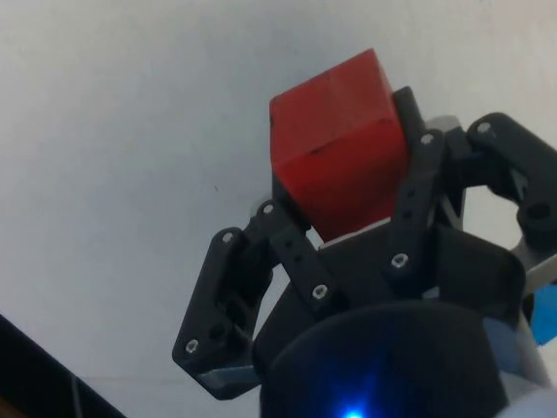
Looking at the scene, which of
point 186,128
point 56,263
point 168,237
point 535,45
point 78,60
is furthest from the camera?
point 56,263

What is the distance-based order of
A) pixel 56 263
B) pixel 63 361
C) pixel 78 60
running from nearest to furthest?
pixel 78 60, pixel 56 263, pixel 63 361

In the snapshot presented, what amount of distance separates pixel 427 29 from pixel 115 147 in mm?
233

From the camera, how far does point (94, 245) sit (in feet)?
1.713

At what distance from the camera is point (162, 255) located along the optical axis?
52.7cm

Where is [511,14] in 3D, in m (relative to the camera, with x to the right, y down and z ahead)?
(0.137, -0.114, 0.353)

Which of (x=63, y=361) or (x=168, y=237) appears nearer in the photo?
(x=168, y=237)

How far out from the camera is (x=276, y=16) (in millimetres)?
361

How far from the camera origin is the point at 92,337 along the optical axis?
629 mm

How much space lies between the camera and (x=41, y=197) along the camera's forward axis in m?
0.483

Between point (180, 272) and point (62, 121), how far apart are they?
0.179 meters

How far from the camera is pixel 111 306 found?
58.7 cm

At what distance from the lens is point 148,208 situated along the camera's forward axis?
485 millimetres

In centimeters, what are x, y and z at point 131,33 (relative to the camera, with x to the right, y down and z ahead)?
(-9.1, -10.9, 37.4)

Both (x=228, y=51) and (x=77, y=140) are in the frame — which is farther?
(x=77, y=140)

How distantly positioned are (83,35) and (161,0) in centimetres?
5.9

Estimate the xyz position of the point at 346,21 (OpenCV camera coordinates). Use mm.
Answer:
(41, -113, 362)

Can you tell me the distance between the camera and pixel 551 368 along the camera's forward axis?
0.623 metres

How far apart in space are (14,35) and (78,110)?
0.062 metres

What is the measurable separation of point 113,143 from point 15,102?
0.230 feet

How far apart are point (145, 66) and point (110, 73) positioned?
0.98 inches

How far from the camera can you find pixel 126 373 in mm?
680
